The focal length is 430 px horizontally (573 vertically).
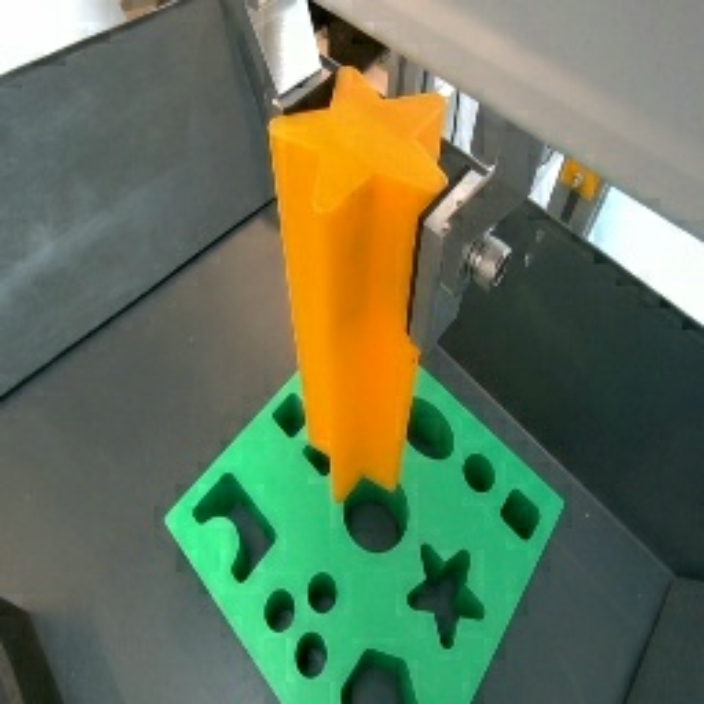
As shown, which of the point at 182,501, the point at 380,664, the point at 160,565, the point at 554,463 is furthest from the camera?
the point at 554,463

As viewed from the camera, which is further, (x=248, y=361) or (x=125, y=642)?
(x=248, y=361)

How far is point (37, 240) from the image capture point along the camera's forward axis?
444mm

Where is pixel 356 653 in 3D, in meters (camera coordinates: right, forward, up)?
(0.008, 0.293, -0.155)

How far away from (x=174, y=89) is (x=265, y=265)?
0.186 m

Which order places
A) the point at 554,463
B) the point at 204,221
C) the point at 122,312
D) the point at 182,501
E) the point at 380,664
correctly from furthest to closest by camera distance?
the point at 204,221
the point at 122,312
the point at 554,463
the point at 182,501
the point at 380,664

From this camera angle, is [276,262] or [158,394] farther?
[276,262]

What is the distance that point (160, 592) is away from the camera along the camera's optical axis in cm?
35.2

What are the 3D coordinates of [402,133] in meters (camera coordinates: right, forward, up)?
(0.017, 0.126, 0.048)

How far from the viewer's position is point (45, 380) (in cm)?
44.3

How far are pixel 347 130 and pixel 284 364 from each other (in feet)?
1.131

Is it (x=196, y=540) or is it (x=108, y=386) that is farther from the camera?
(x=108, y=386)

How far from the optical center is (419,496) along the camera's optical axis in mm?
345

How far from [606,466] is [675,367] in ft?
0.309

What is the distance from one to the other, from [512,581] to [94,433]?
38.9 centimetres

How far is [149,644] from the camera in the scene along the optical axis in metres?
0.335

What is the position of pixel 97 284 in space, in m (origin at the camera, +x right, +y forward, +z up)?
(-0.273, 0.472, 0.056)

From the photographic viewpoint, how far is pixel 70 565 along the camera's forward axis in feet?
1.182

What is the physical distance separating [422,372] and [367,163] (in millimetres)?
292

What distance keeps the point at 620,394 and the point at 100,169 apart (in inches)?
21.37

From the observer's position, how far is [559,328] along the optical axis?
0.374m

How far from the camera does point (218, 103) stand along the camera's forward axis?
532mm

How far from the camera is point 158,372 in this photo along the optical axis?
451mm
